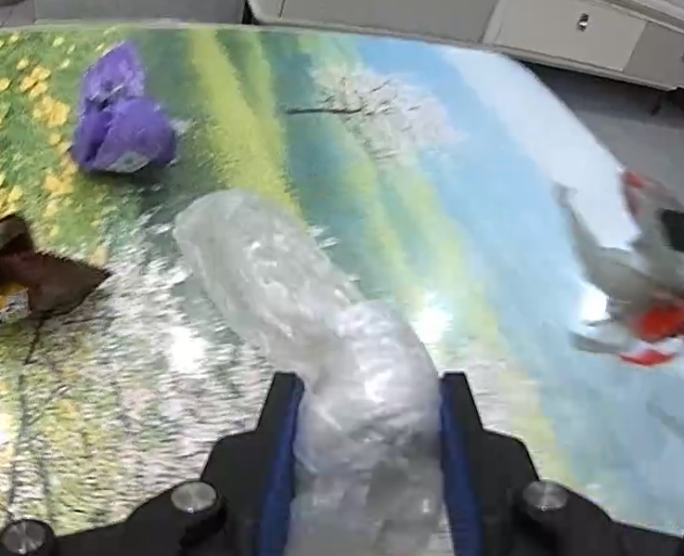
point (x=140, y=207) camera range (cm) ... 25.7
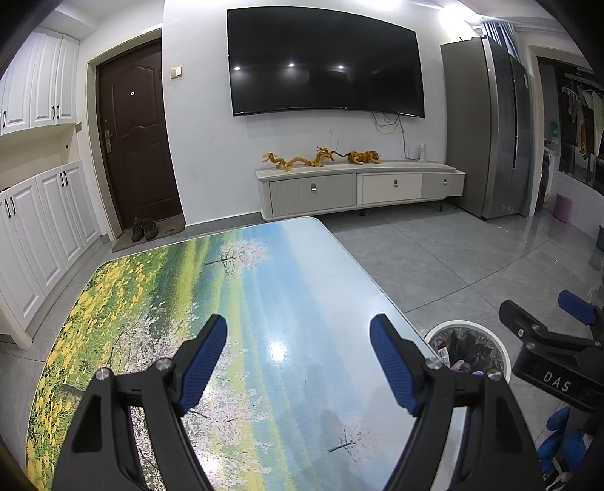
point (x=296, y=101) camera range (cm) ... 131.5
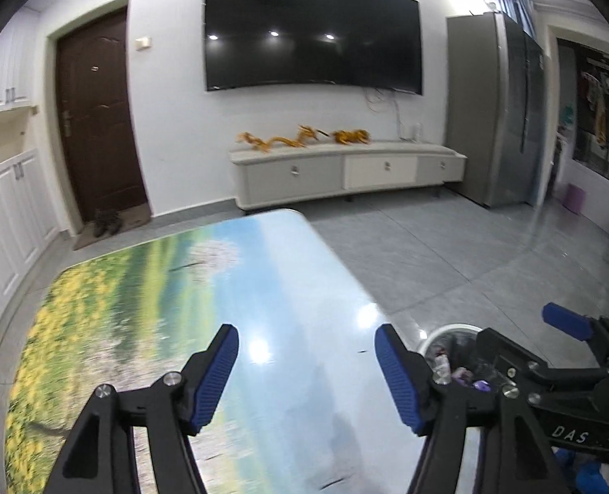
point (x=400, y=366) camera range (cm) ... 8.1
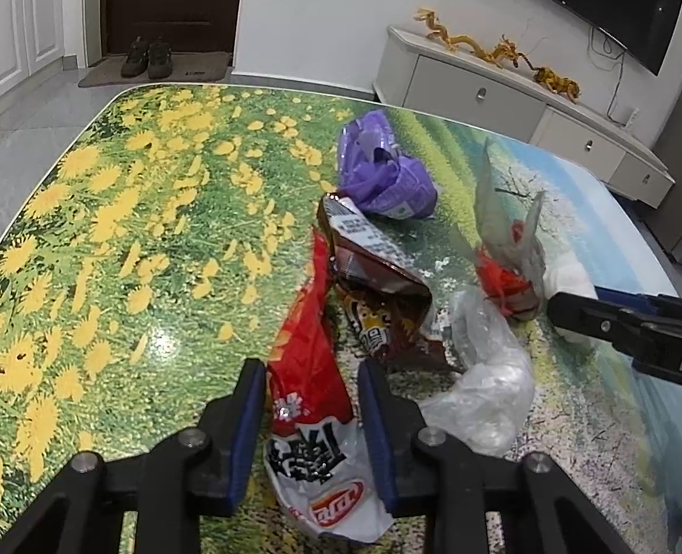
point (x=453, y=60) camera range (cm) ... 105.6
